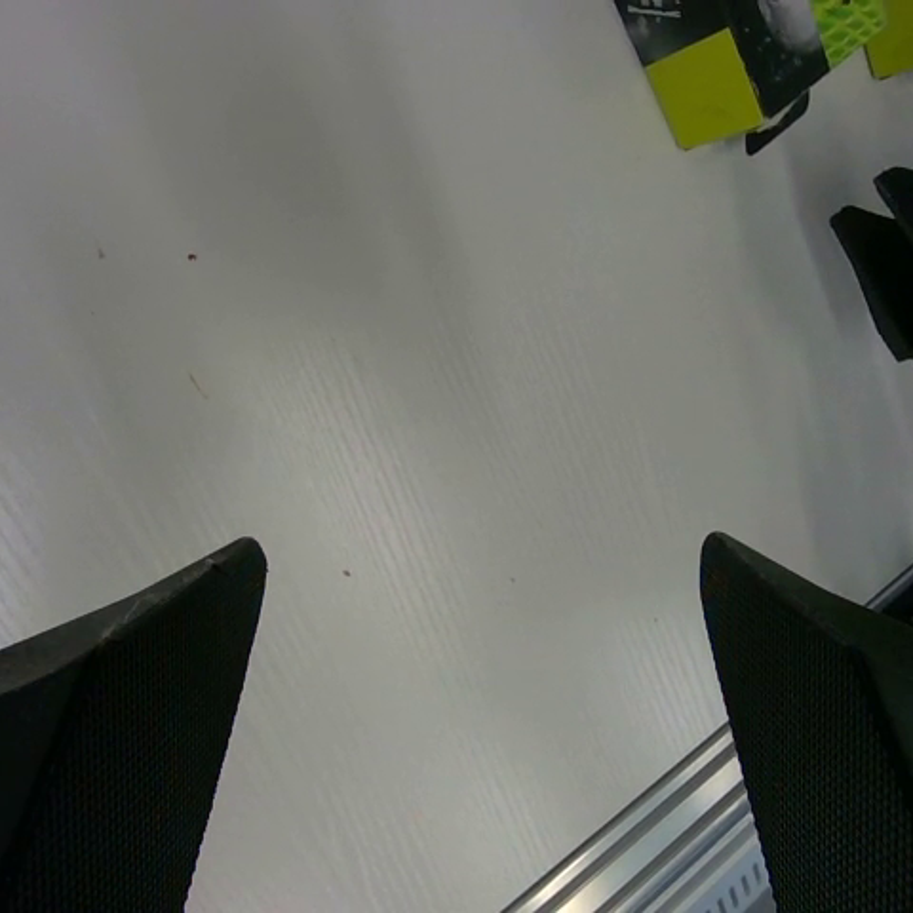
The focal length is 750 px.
1. What direction, left or right, puts the gripper in line with the box at column 727, row 61? Reply in plain English.
Aligning the TCP with the box at column 727, row 61 requires a shift to the right.
2. How far does the hand have to reach forward to get level with the box at column 727, row 61, in cm? Reply in plain English.
Projected onto the approach axis, the distance from the fingertips to the box at column 727, row 61 comes to 25.2 centimeters.
